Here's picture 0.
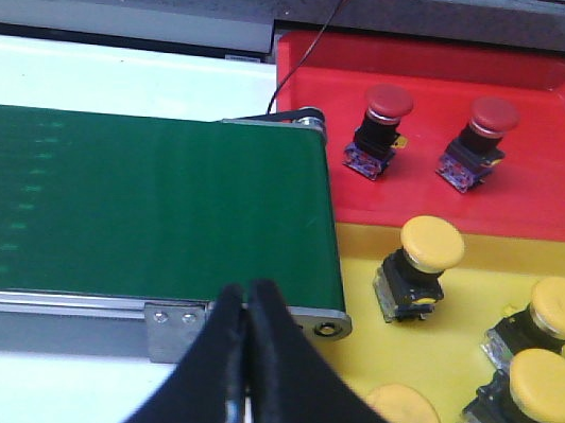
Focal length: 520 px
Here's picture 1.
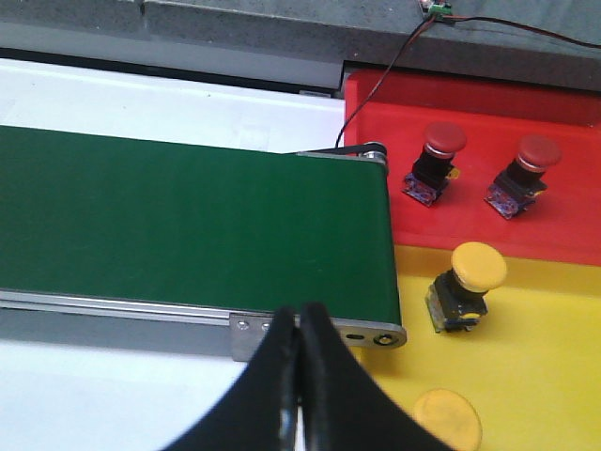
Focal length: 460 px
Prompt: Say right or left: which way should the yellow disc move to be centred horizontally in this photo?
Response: Left

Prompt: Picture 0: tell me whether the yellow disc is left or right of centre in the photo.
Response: Right

